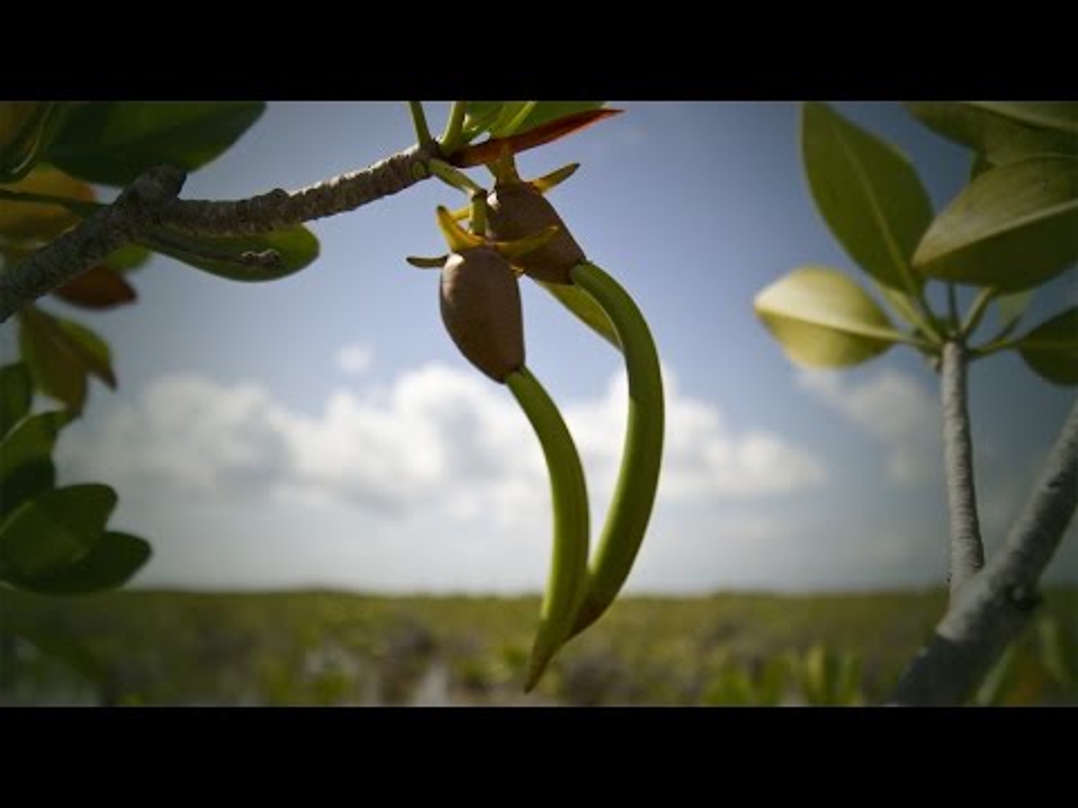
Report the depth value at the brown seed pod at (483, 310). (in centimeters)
31.6 centimeters
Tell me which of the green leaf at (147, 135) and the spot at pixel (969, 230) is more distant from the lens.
The green leaf at (147, 135)
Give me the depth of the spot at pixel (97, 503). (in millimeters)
434 millimeters
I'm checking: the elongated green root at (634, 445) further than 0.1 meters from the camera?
Yep
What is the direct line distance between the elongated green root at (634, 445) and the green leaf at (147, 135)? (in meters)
0.258 meters
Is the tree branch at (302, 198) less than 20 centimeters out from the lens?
Nope
